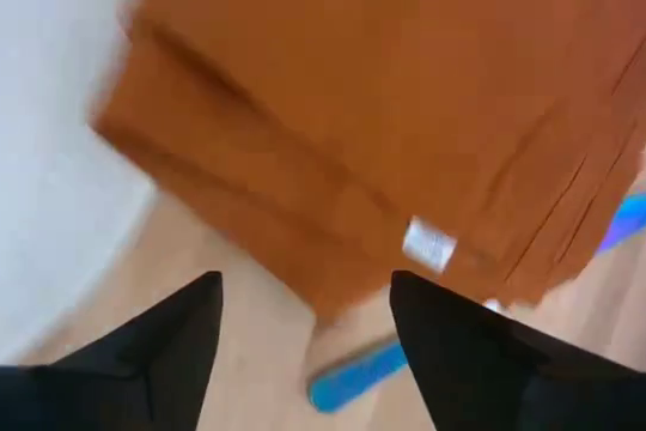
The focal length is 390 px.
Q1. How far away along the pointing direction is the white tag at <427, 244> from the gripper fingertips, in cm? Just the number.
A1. 7.1

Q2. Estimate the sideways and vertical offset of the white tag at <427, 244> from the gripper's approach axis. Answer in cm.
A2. right: 6.4, then down: 2.1

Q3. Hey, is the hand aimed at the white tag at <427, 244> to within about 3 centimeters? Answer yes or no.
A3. no

